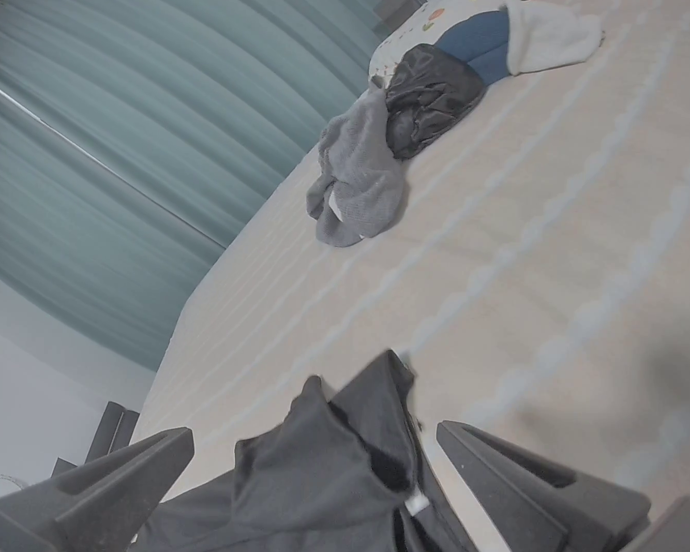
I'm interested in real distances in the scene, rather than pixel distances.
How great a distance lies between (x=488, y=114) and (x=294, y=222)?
464 mm

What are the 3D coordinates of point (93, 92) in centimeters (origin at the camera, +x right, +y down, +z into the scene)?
(-127.4, -101.6, 88.2)

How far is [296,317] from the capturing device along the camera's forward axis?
14.32 inches

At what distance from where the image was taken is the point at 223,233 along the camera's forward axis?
155.0cm

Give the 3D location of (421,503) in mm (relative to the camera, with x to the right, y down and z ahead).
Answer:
(50, 132, 127)

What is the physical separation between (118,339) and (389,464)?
2667mm

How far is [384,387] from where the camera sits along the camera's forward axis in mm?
190

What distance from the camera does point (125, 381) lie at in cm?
182.9

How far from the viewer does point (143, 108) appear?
1.032 metres

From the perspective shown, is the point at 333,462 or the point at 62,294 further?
the point at 62,294

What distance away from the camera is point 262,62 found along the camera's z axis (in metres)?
1.090

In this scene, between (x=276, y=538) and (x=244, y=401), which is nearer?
(x=276, y=538)

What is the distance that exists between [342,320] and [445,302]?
4.60 inches

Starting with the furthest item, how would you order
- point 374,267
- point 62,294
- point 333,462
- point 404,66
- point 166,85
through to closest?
point 62,294 → point 166,85 → point 404,66 → point 374,267 → point 333,462

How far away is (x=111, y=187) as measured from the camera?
1203 mm

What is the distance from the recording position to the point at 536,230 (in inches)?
7.19

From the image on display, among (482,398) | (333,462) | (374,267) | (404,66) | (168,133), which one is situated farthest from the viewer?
(168,133)

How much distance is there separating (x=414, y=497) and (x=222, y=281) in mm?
929

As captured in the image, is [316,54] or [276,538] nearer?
[276,538]

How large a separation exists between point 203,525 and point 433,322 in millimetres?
350

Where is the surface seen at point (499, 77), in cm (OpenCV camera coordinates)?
(23.0, -28.5, 31.6)

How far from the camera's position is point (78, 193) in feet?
3.755
